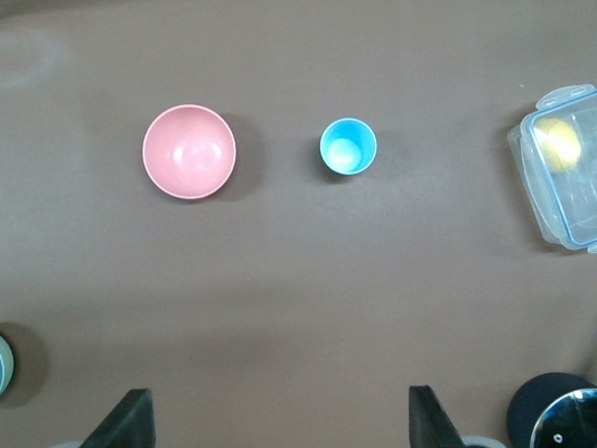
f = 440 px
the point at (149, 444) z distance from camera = 14.5 centimeters
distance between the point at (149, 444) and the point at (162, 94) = 62.7 centimeters
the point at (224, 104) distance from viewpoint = 68.1 centimeters
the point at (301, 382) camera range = 67.5 centimeters
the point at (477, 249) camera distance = 66.5 centimeters
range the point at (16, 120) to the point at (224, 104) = 33.1 centimeters
